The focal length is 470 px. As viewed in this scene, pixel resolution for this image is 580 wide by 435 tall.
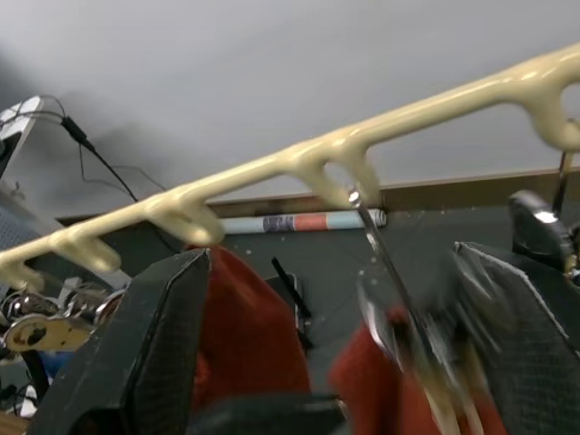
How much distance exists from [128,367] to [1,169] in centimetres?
97.9

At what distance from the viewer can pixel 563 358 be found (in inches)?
2.61

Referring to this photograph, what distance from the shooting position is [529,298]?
76mm

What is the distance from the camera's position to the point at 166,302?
0.076 m

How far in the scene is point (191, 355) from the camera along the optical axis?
0.281 ft

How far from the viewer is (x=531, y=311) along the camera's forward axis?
74mm

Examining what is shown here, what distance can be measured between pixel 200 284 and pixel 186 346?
0.017 meters

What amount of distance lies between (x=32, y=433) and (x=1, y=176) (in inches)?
38.07

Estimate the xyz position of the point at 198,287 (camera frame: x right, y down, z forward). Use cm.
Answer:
(-1.8, 1.4, 9.5)

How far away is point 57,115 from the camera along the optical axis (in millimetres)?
1014

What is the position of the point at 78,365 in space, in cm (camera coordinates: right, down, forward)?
(-3.0, 2.1, 6.6)

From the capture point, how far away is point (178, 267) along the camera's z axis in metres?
0.089

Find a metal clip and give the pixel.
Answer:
(418, 345)

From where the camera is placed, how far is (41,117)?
3.196ft
